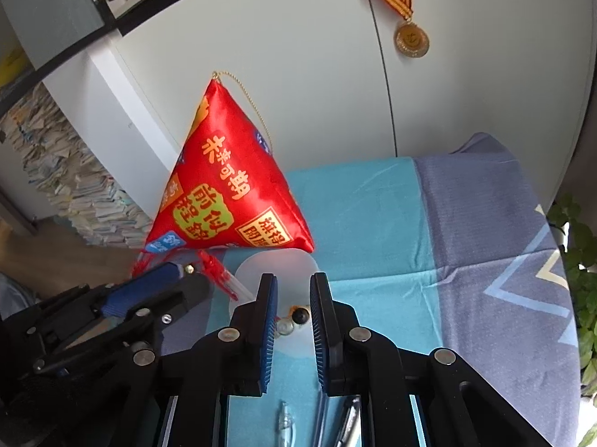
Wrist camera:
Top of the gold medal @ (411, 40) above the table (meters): 0.135
